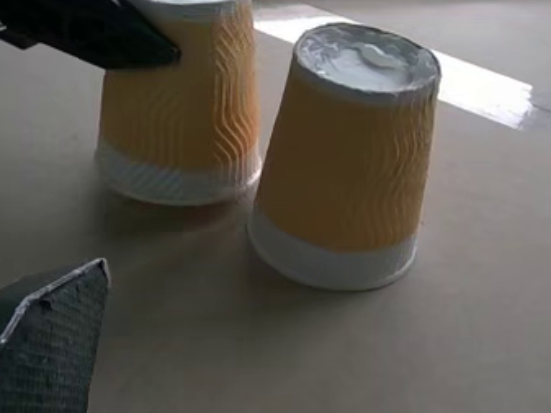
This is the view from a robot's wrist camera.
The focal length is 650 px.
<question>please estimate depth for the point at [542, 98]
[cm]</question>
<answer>39.8 cm</answer>
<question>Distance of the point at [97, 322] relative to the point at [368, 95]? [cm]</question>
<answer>14.7 cm</answer>
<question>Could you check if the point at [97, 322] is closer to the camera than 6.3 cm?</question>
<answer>no</answer>
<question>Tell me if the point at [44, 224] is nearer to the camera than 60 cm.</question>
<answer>yes</answer>
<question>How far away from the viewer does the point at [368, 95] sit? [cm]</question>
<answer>22.1 cm</answer>
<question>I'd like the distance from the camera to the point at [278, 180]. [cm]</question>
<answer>24.7 cm</answer>
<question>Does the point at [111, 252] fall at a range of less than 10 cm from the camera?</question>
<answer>no</answer>
